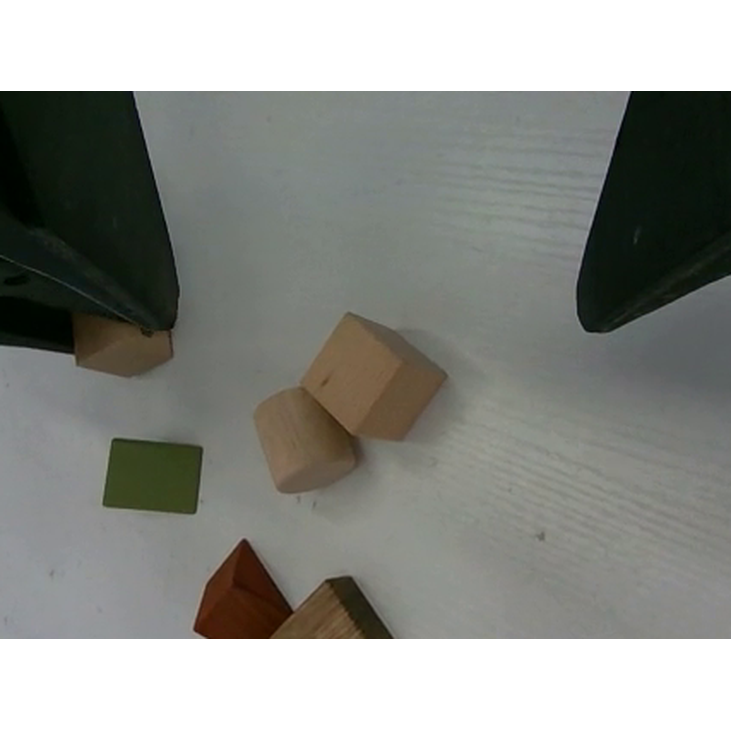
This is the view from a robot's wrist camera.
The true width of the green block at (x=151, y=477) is 3.9 centimetres.
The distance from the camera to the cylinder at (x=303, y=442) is 22.3 centimetres.
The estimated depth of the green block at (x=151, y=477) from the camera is 28.0 centimetres.
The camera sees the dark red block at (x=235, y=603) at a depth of 24.4 centimetres.
